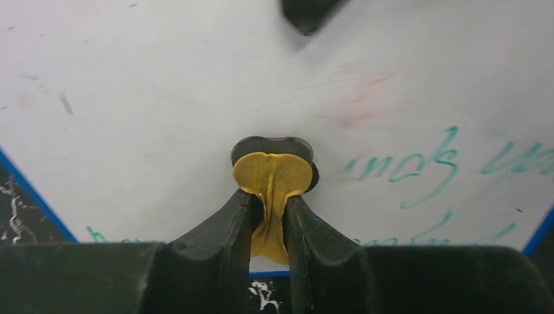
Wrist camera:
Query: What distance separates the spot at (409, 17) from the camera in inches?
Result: approx. 4 in
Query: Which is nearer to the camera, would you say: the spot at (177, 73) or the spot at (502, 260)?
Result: the spot at (502, 260)
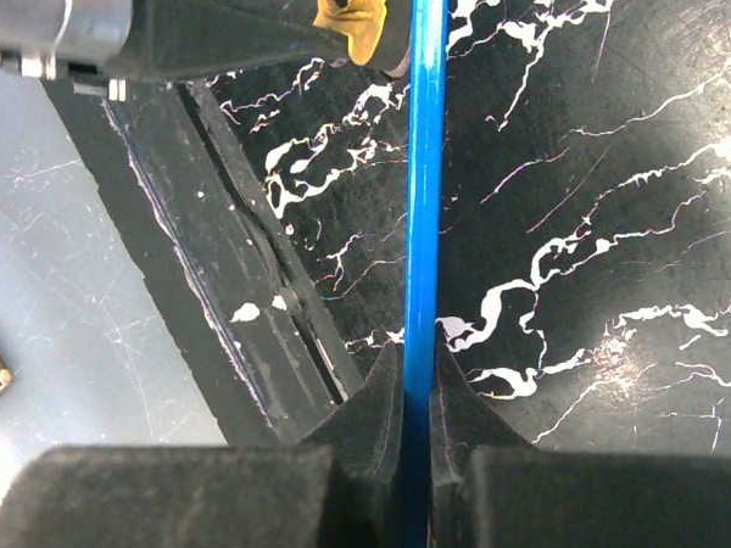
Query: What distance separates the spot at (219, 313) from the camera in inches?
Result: approx. 16 in
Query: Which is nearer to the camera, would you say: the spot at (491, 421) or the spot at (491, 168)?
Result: the spot at (491, 421)
